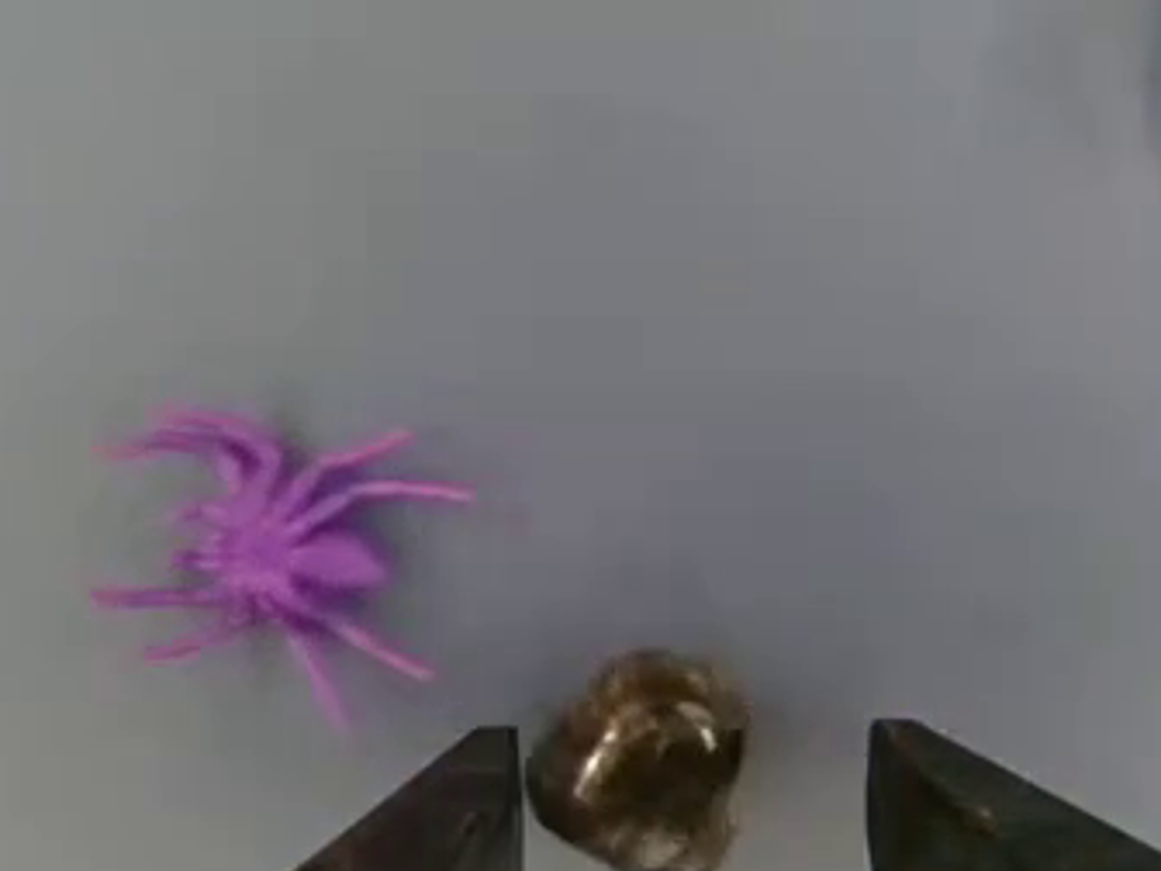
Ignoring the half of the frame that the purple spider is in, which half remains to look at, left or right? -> Right.
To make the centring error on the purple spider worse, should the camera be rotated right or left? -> Right.
